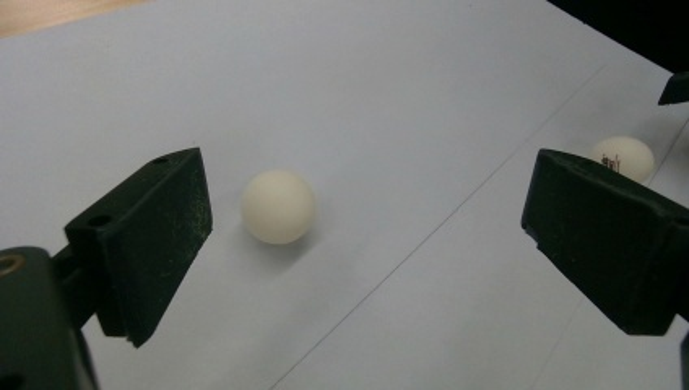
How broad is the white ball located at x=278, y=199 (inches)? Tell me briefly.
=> Looks like 1.4 inches.
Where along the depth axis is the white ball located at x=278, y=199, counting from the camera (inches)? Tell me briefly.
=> Looks like 6.9 inches.
